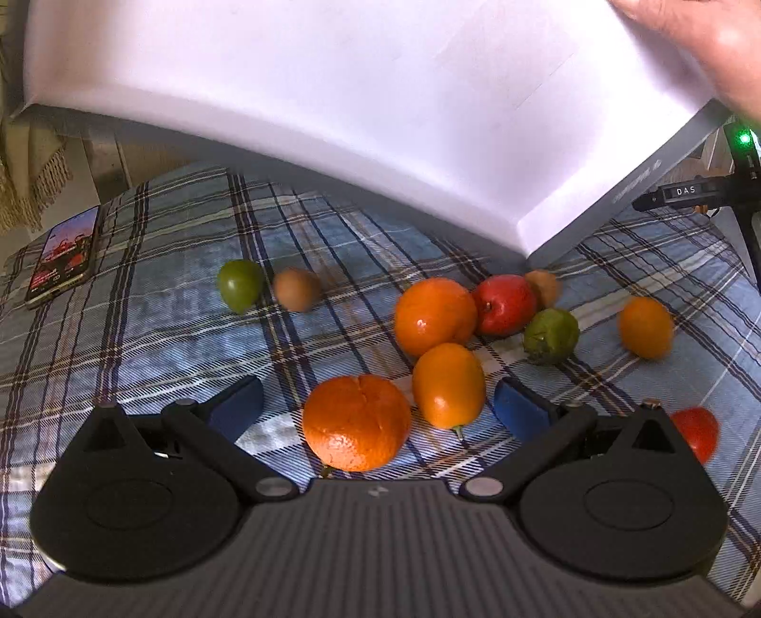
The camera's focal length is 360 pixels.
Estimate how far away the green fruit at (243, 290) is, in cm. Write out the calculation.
Real span: about 2.9 cm
Endpoints: (233, 259), (250, 309)
Span in pixels = sqrt((250 - 233)^2 + (309 - 259)^2) = 53 px
Distance from the camera = focal length * real span / span in pixels = 360 * 2.9 / 53 = 19.7 cm
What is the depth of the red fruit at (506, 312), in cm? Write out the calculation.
Real span: about 3.0 cm
Endpoints: (502, 274), (510, 335)
Span in pixels = sqrt((510 - 502)^2 + (335 - 274)^2) = 62 px
Distance from the camera = focal length * real span / span in pixels = 360 * 3.0 / 62 = 17.4 cm
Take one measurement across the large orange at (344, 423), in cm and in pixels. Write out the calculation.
Real span: about 3.9 cm
Endpoints: (302, 423), (411, 423)
Span in pixels = 411 - 302 = 109 px
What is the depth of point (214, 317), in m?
0.19
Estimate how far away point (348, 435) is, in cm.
11.1
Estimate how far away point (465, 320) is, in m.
0.15
